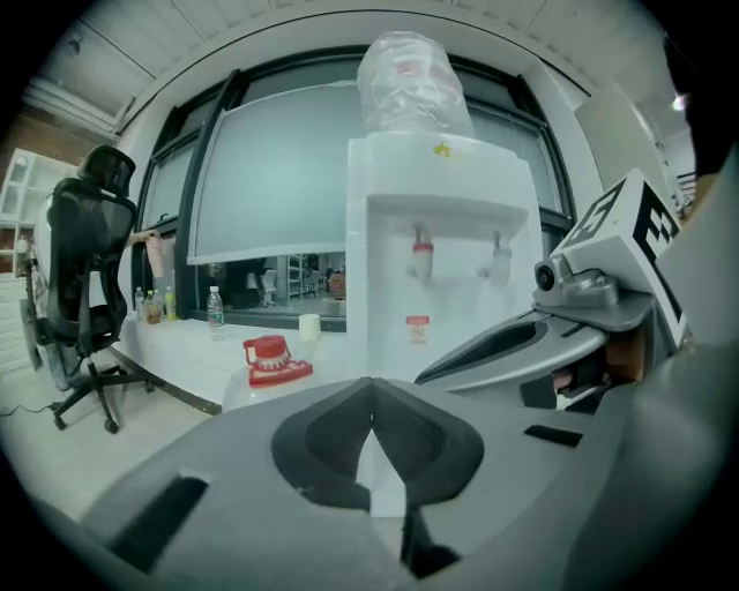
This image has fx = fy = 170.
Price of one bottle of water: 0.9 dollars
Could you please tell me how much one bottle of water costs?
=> One bottle of water costs 0.9 dollars.
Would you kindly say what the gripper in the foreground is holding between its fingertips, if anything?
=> The gripper in the foreground does not appear to be holding anything between its fingertips.
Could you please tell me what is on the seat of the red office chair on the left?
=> The office chair on the left is actually black, not red.
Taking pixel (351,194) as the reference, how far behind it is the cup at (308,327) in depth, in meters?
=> 0.456
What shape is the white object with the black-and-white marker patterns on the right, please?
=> Roughly a cube
